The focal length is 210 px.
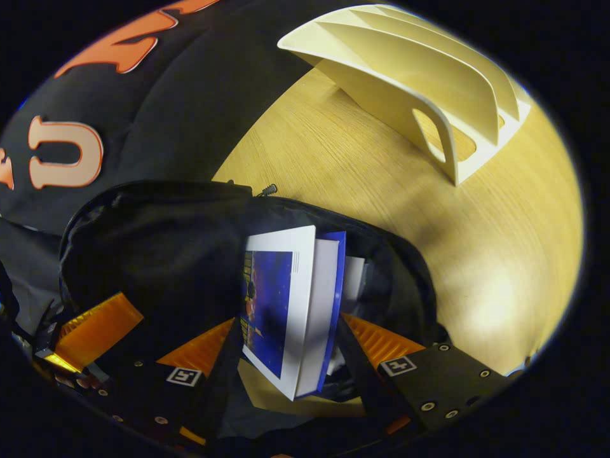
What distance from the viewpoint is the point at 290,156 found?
35.9 centimetres

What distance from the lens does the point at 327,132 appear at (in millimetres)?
310

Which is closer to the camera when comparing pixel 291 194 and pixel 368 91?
pixel 368 91

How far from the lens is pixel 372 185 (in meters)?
0.249

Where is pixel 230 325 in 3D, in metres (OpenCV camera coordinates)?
(-0.054, 0.082, 0.128)

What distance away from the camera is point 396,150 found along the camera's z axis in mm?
231

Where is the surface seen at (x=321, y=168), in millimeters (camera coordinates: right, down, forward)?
(28, -108, 308)

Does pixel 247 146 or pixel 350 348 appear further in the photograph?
pixel 247 146

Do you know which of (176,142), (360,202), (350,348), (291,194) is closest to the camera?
(350,348)

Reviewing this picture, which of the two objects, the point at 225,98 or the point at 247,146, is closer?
the point at 225,98

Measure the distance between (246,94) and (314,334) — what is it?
555mm

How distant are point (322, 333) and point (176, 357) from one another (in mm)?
95

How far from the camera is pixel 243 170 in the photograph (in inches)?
18.29

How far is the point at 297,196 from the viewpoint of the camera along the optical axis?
329 millimetres

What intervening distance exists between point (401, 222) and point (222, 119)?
49.4 centimetres

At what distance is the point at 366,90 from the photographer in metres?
0.166

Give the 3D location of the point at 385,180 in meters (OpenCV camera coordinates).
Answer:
(0.103, -0.068, 0.238)

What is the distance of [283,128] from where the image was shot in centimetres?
39.1

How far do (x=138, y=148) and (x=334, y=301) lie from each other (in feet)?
1.879

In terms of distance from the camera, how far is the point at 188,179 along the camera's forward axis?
54.8cm

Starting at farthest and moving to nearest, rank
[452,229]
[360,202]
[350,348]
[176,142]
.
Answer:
[176,142] → [360,202] → [452,229] → [350,348]

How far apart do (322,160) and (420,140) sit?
16.1 cm

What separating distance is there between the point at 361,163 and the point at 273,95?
1.236 ft
